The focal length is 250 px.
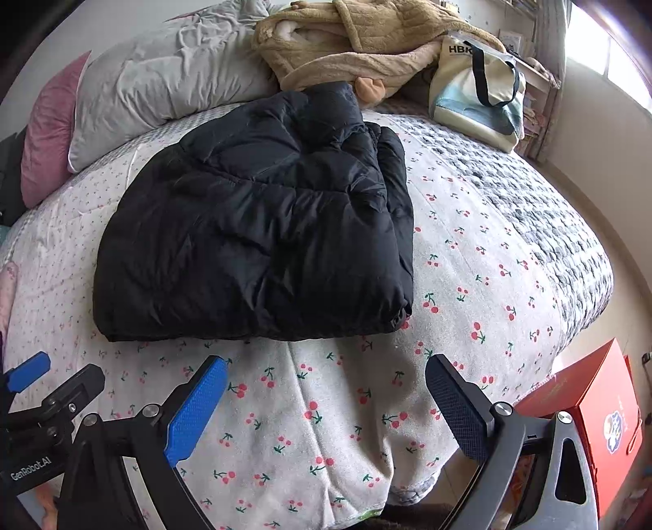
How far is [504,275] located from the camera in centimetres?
22.0

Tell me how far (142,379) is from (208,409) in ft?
0.465

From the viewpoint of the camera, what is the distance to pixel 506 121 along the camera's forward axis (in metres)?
0.367

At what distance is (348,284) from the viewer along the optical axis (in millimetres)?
151

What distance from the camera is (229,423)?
0.503 feet

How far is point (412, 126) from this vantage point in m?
0.428

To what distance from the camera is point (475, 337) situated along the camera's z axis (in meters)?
0.186

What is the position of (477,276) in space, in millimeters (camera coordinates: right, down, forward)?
(148, -5, 220)

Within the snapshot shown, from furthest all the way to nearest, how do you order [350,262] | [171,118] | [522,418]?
[171,118], [350,262], [522,418]

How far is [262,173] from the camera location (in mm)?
178

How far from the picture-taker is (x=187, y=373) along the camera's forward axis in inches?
6.76

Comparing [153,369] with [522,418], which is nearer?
[522,418]

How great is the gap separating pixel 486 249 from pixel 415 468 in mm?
230

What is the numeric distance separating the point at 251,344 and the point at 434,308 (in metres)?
0.155

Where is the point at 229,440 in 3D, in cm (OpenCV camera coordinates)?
(-7.2, 11.5, 14.6)

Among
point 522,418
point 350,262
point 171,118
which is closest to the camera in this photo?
point 522,418

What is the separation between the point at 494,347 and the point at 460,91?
0.586 meters

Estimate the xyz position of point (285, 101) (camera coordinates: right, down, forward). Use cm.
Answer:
(-4.7, -19.5, 21.8)

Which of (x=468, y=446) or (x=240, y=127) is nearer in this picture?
(x=468, y=446)

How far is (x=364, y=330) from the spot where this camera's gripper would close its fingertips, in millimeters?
42

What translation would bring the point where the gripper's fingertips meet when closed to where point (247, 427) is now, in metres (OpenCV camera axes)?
(-0.059, 0.068, 0.023)

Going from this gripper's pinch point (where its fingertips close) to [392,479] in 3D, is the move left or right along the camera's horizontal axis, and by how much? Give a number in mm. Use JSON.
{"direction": "right", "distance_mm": 46}

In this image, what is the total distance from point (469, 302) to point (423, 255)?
0.213ft

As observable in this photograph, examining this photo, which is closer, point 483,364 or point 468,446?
point 468,446

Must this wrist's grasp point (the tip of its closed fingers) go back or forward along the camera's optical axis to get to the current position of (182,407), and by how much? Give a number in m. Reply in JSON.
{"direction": "back", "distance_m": 0.062}

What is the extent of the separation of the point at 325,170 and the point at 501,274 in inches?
8.07

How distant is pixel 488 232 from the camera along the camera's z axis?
25.6 cm
